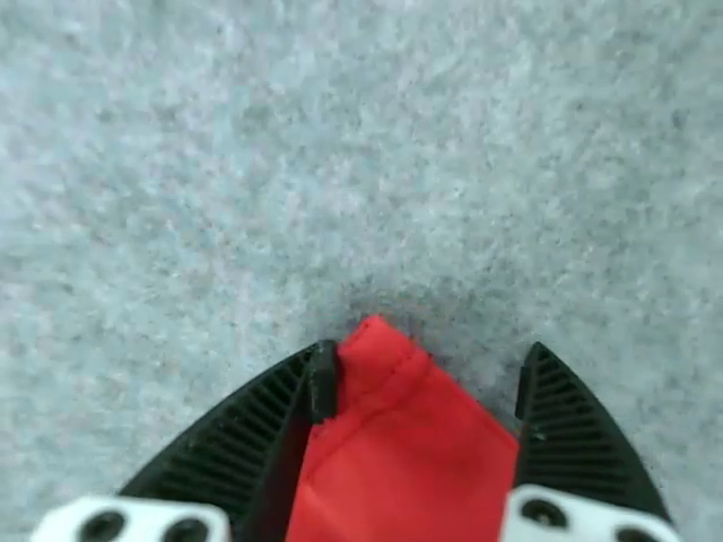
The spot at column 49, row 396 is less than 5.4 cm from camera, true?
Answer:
No.
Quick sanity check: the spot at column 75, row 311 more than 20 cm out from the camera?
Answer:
No.
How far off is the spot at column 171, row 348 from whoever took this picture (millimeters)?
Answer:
The spot at column 171, row 348 sits about 116 mm away.
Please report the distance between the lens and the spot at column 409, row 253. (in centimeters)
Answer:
11.6 cm, roughly.
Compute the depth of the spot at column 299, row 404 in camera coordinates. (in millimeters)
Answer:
105 mm, roughly.
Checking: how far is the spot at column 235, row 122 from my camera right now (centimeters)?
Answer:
10.4 cm, roughly.
